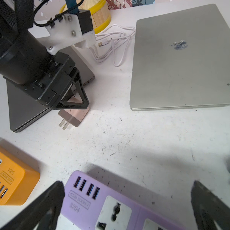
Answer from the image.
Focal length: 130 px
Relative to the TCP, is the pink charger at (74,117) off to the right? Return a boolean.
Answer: False
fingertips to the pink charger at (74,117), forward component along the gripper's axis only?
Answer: 15.7 centimeters.
